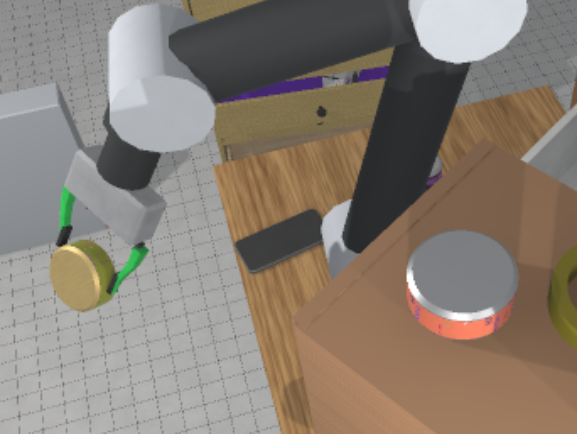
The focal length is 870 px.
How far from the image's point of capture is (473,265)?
2.120 ft

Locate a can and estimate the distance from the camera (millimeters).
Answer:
(81, 274), 1070 millimeters

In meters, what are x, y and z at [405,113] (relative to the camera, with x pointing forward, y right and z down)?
(0.911, 0.124, -0.109)

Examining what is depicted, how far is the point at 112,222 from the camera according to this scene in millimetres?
1012

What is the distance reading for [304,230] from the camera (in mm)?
1402

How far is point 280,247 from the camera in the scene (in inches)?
54.54

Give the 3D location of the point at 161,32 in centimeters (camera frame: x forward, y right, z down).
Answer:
(90.8, -12.9, -18.8)

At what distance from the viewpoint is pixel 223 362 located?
90.83 inches

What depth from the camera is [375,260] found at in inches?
27.67

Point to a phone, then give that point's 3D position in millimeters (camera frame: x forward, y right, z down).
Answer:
(280, 242), at (1392, -11, 41)

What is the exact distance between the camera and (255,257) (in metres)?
1.378

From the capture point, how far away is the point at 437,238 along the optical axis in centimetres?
66.6
